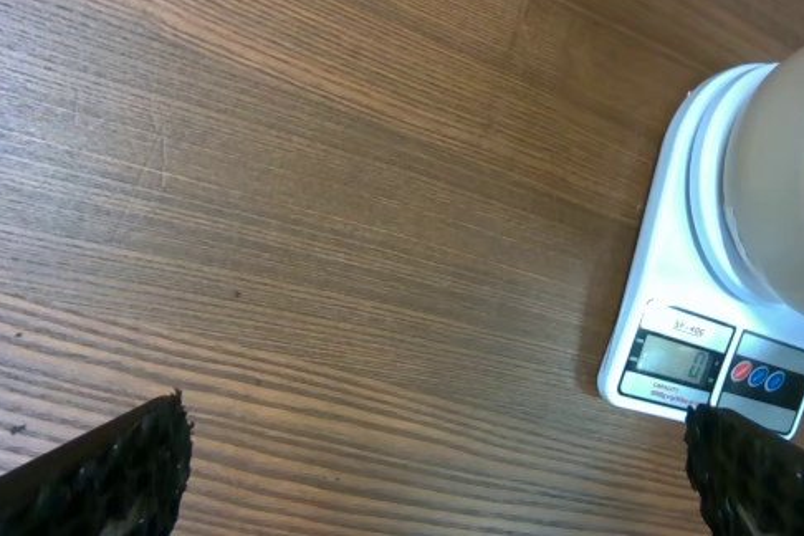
Relative to my fingers, the display at <669, 359> is on my right.
The remaining forward travel before the fingers are even with the display at <669, 359> is 17 cm.
